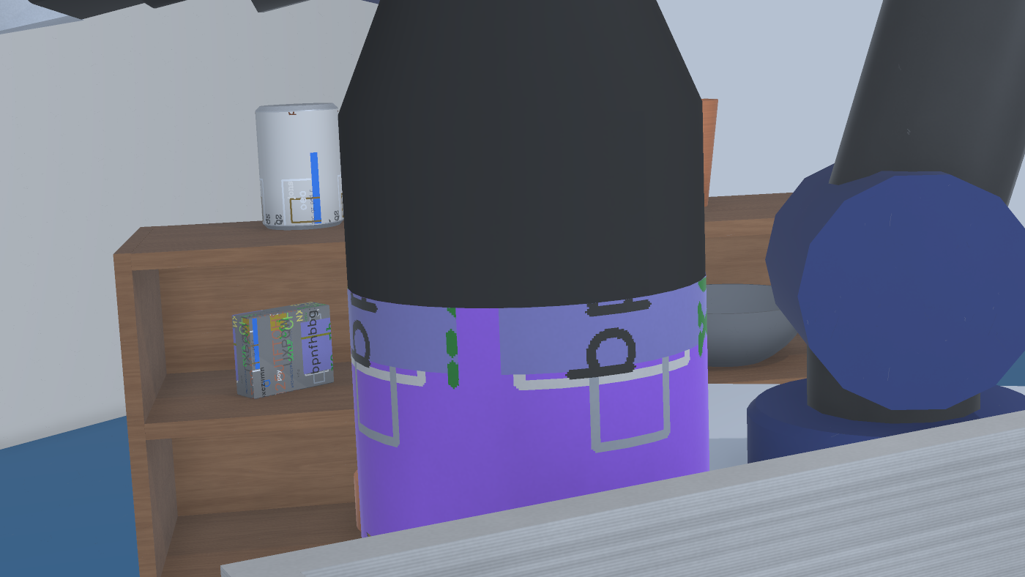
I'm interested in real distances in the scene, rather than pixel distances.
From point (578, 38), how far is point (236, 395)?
1.061 meters

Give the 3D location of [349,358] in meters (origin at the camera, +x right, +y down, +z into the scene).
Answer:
(-0.159, 0.068, 1.421)

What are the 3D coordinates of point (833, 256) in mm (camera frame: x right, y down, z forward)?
(132, -13, 598)

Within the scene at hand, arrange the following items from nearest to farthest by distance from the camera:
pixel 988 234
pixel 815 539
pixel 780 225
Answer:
pixel 815 539
pixel 988 234
pixel 780 225

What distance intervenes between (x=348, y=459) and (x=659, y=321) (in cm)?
117.8

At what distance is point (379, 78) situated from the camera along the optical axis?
0.283m

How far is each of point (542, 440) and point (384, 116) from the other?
0.069 meters

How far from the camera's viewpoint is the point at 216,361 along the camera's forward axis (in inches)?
55.25

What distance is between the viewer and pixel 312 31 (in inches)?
163.76

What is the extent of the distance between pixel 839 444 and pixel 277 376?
2.503 ft

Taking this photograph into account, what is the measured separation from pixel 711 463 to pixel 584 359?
0.437 m

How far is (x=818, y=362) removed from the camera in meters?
0.647

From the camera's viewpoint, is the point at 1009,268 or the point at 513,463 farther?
the point at 1009,268

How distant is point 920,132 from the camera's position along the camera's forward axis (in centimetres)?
60.7

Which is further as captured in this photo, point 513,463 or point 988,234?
point 988,234

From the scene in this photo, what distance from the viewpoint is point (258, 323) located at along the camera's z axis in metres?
1.272

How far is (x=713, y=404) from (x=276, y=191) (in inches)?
23.64

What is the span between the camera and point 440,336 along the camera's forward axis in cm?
27.9

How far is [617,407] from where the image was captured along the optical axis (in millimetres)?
281

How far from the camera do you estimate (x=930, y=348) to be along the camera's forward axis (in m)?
0.603

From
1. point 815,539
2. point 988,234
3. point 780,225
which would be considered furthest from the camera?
point 780,225

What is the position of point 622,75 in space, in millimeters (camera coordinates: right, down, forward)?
(21, -40, 276)
